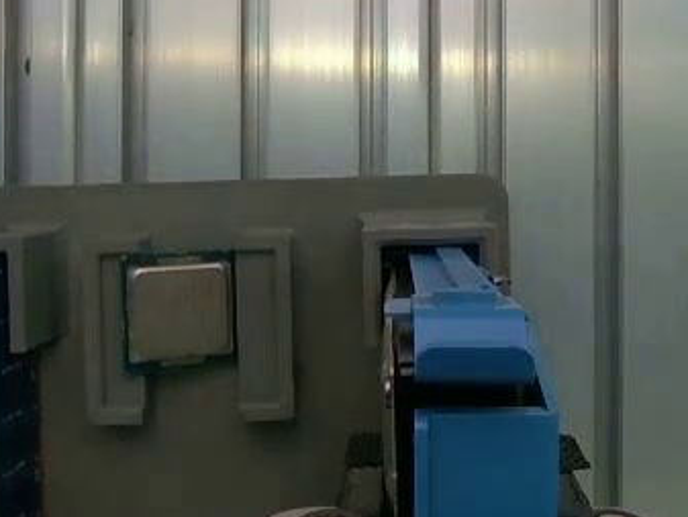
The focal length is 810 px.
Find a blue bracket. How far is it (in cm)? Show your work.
Pixel: (484, 458)
Edges: (412, 429), (556, 416)
Span in the image = sqrt((556 - 412)^2 + (429 - 416)^2) = 145 px
True span ≈ 2.1 cm
Distance = focal length * true span / span in the image = 810 * 2.1 / 145 = 11.7 cm
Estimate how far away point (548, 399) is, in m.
0.119
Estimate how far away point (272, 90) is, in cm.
27.4
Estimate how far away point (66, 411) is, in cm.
26.2
